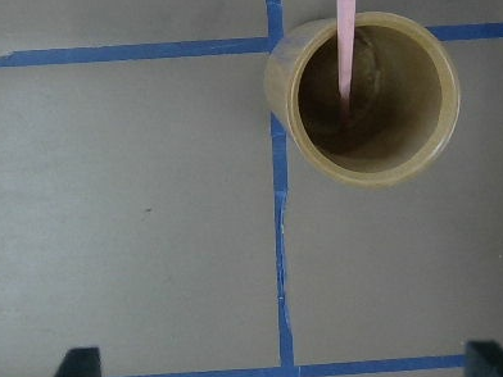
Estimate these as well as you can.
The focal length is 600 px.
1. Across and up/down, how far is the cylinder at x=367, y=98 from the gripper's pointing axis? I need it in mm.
74 mm to the right, 60 mm up.
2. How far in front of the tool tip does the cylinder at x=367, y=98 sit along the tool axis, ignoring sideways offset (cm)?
23.7 cm.
